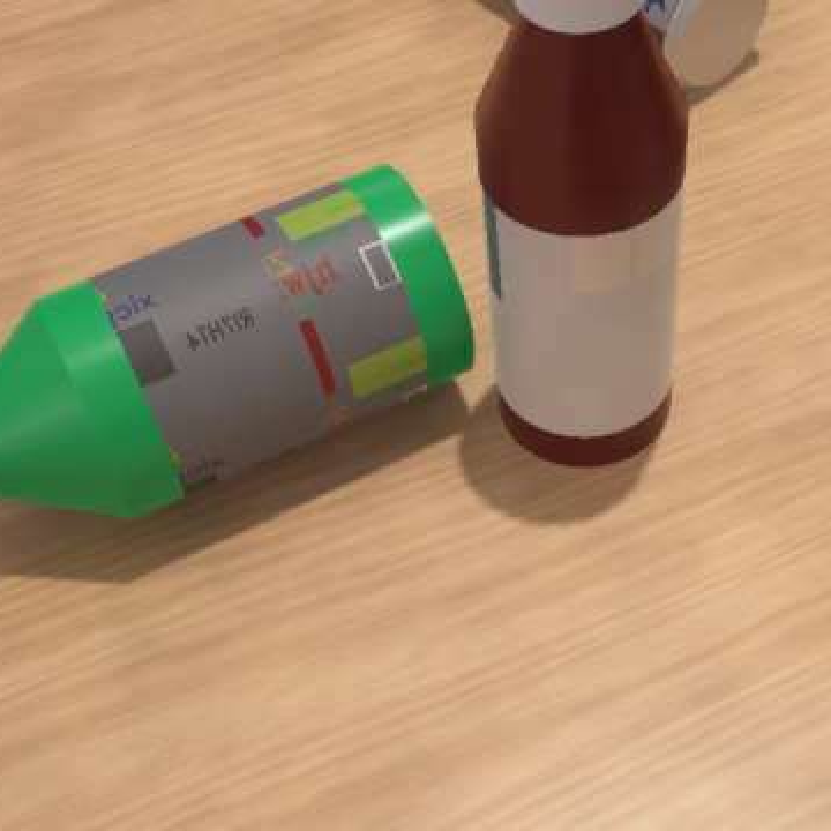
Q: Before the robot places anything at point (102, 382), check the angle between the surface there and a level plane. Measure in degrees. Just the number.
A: 34
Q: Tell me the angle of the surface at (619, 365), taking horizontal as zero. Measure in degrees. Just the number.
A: 90
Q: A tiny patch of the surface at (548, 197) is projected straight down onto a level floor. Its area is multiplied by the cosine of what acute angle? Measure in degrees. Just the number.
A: 90
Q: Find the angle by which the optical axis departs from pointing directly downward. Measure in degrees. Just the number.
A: 39
